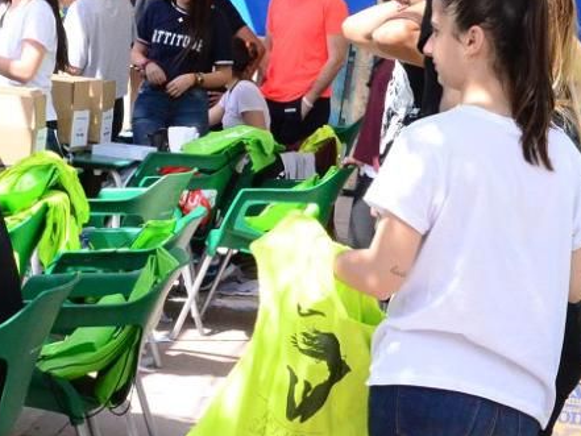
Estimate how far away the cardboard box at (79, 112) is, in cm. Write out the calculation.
Edges: (73, 76), (73, 149)
Actual size ≈ 31.0 cm
Apparent size = 149 - 76 = 73 px
Focal length ≈ 1650 px
Distance from the camera = focal length * actual size / apparent size = 1650 * 31.0 / 73 = 700.7 cm
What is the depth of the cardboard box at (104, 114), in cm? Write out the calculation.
Edges: (102, 79), (104, 143)
Actual size ≈ 28.1 cm
Apparent size = sqrt((104 - 102)^2 + (143 - 79)^2) = 64 px
Distance from the camera = focal length * actual size / apparent size = 1650 * 28.1 / 64 = 724.5 cm
